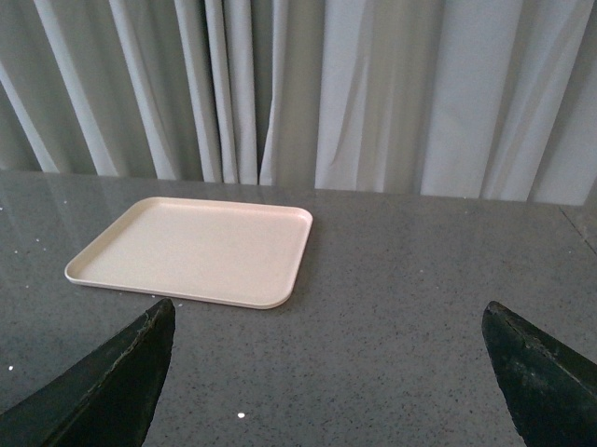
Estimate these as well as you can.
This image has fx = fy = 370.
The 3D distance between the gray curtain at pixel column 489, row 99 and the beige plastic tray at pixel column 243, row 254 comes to 420 mm.
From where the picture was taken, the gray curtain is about 534 mm away.
